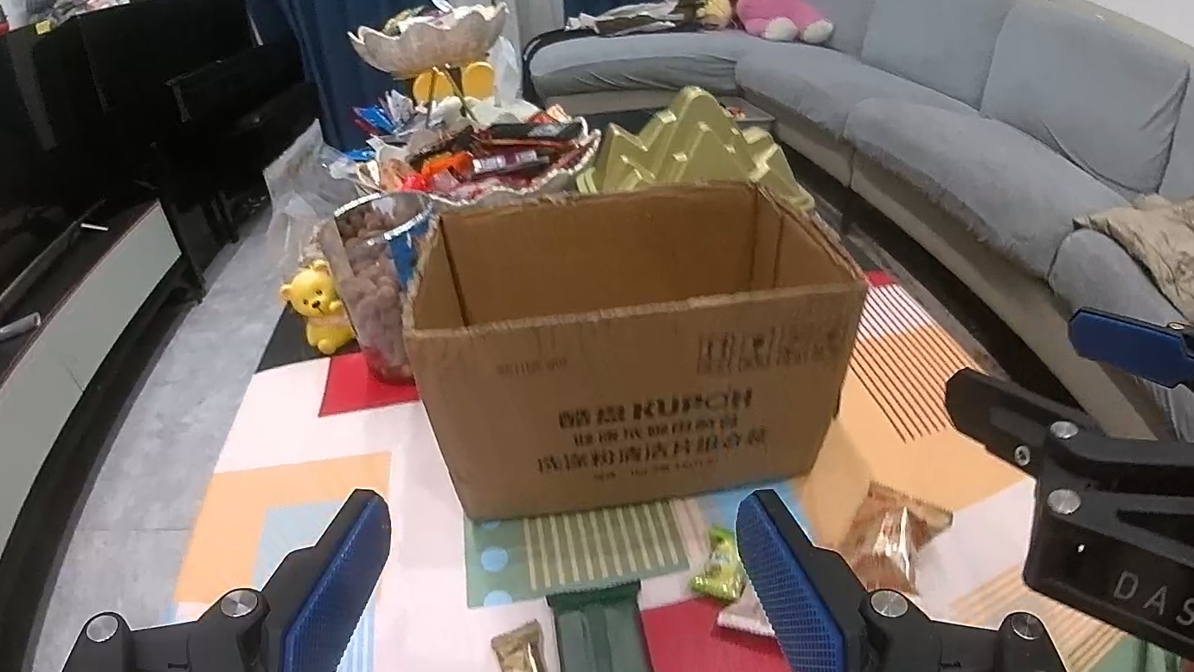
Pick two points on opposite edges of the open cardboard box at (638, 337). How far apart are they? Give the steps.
Real size ≈ 20.1 cm
Edge pixels: (621, 191), (658, 501)
Apparent size = sqrt((658 - 621)^2 + (501 - 191)^2) = 312 px
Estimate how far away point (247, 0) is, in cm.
183.5
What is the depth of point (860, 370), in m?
0.394
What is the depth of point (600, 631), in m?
0.255
